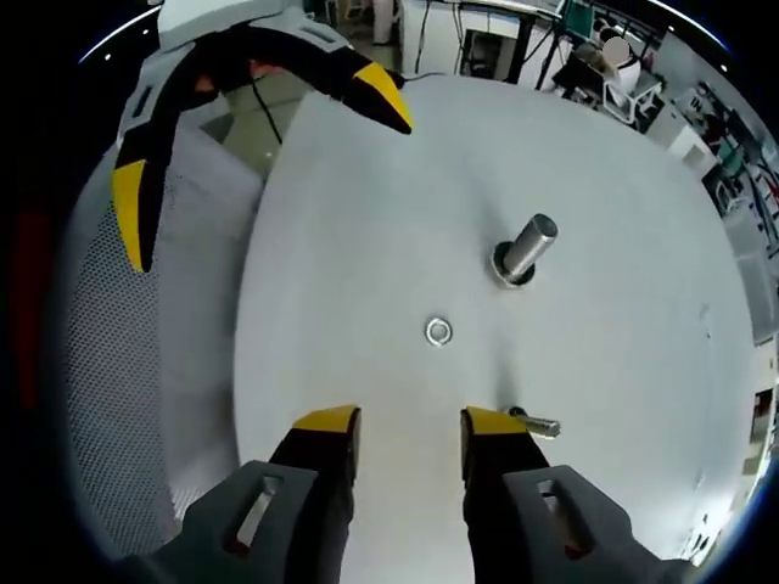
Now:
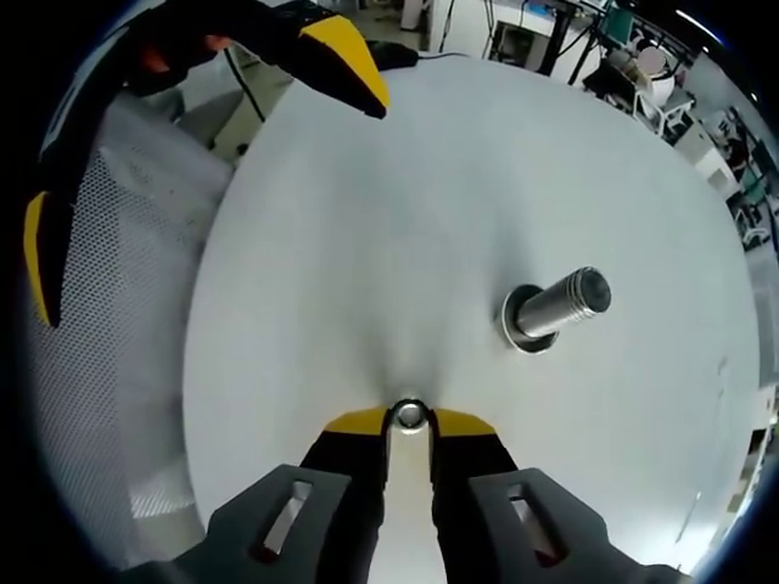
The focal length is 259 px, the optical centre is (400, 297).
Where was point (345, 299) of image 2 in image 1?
[379, 266]
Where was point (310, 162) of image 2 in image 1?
[333, 173]
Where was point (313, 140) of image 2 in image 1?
[331, 156]
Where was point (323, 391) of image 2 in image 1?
[370, 333]
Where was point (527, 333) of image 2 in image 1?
[512, 272]
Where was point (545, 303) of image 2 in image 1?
[519, 243]
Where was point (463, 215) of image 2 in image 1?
[455, 202]
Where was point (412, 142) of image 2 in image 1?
[409, 153]
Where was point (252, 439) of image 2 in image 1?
[309, 388]
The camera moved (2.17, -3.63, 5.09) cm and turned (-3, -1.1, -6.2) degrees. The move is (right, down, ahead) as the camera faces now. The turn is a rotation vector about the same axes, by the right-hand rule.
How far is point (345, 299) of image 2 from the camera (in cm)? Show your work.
In image 1: (379, 266)
Lens distortion: small
With the camera's turn undone = (379, 266) rotated by (3, 1.1, 6.2) degrees = (388, 250)
Disparity in y = 250 - 299 = -49 px
Pixels from centre = 250 - 297 = -47 px
Depth = (focal length * move down - pixels from centre * move ahead) / disparity = (259 * (-3.63) - (-47) * 5.09) / (-49) = (-940.17 - (-239.23)) / (-49) = -700.94 / (-49) = 14.3 cm
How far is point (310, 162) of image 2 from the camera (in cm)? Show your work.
In image 1: (333, 173)
Lens distortion: too large to triangulate
Estimated depth: about 17.2 cm
